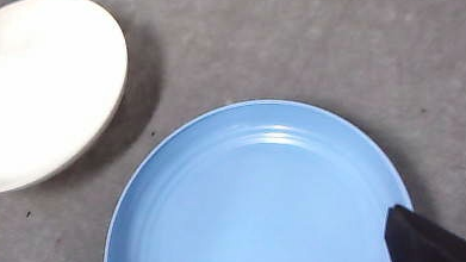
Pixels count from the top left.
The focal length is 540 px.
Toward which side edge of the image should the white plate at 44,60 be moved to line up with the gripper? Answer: Right.
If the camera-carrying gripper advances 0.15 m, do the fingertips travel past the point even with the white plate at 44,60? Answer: No.
